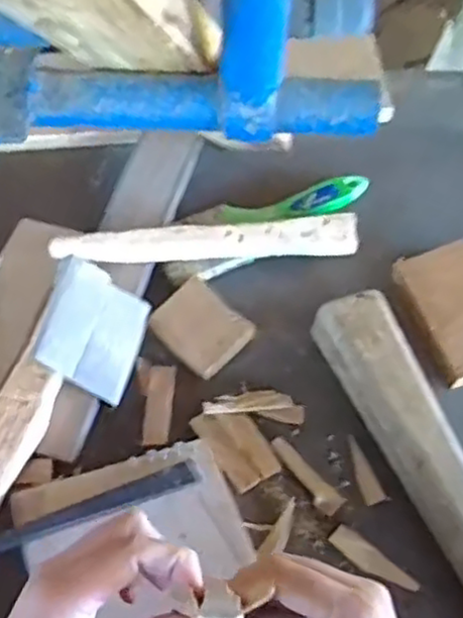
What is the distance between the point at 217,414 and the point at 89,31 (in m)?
0.28

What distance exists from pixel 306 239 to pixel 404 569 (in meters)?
0.28

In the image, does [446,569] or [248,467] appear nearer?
[446,569]

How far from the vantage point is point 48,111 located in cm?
37.6

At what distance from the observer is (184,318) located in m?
0.56

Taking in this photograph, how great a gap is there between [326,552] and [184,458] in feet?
0.40

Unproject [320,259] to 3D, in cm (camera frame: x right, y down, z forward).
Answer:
(7.4, -3.8, 60.7)

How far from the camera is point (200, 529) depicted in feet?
1.51

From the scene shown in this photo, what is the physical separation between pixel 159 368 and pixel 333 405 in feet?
0.46

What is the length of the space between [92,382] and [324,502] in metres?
0.20

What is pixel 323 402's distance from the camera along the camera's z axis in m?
0.55

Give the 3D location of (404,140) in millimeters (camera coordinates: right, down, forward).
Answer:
(161, -150, 694)

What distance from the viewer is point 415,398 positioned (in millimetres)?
498

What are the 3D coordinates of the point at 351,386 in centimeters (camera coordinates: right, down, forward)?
(9.0, 5.9, 52.3)

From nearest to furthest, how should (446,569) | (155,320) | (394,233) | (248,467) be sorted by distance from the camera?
(446,569) → (248,467) → (155,320) → (394,233)

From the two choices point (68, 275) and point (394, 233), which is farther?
point (394, 233)

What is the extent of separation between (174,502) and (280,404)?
0.12 m

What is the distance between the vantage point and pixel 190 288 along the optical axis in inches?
22.76

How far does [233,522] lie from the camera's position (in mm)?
466

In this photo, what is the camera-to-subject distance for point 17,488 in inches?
19.19

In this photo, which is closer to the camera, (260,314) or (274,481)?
(274,481)

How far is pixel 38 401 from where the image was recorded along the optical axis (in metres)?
0.51

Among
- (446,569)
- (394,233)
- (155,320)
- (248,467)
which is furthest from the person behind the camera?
(394,233)
